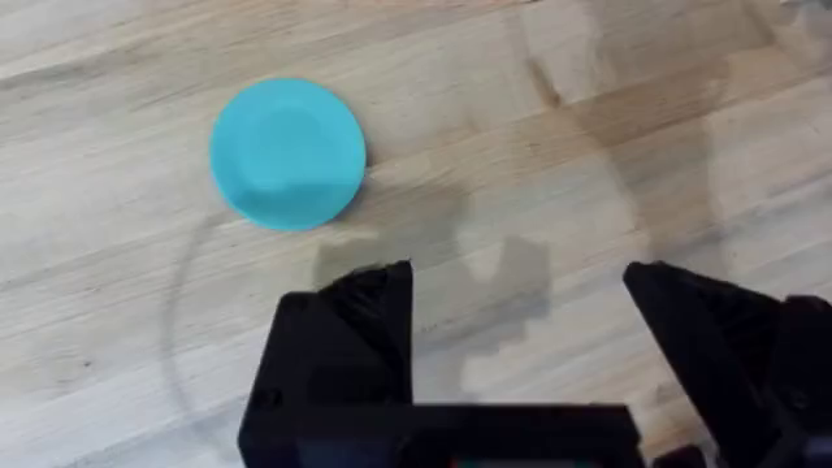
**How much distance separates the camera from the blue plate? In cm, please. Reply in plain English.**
Close to 36.3 cm.

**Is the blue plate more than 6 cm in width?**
yes

